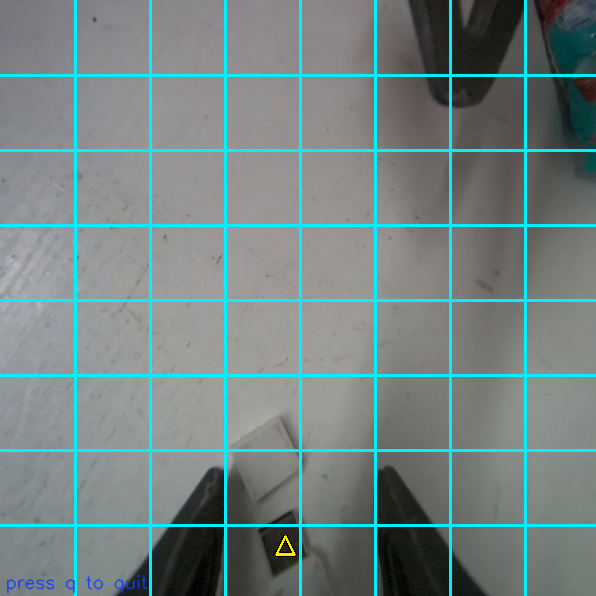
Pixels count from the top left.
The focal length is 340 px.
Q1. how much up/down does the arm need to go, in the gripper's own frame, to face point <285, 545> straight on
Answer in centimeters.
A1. Down: 2 cm

